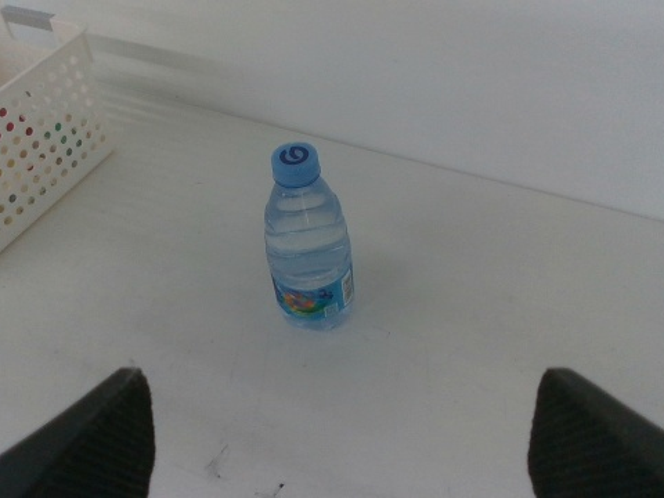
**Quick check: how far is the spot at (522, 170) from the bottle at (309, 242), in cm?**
about 28.3 cm

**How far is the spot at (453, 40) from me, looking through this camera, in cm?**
about 55.8 cm

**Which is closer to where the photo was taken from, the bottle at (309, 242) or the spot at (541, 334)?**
the bottle at (309, 242)

